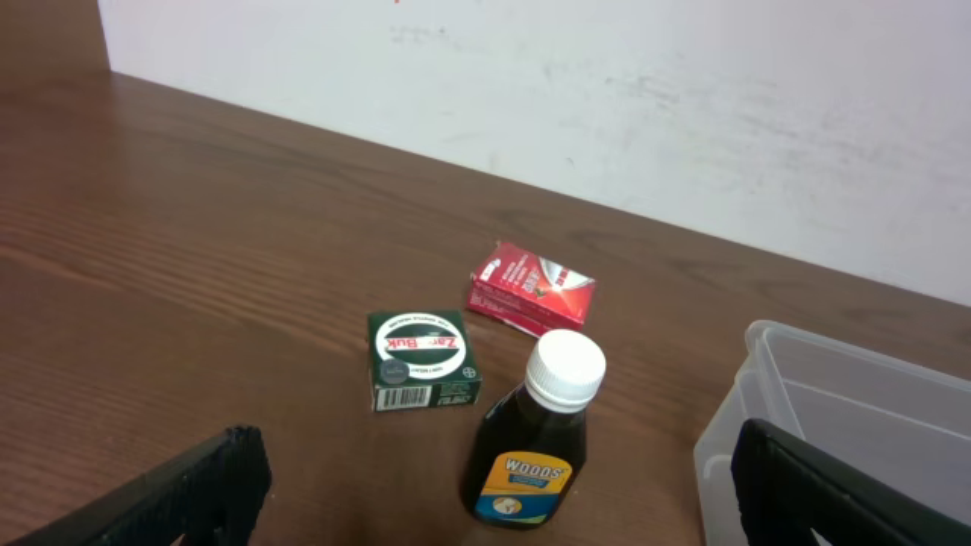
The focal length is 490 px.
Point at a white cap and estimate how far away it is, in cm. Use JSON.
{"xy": [568, 363], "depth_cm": 19.5}
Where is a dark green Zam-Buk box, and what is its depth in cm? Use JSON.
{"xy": [427, 376], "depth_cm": 28.7}
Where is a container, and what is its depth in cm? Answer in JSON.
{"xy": [874, 408], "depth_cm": 30.6}
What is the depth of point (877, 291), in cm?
58.3
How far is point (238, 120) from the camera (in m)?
0.575
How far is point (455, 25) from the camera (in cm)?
51.0
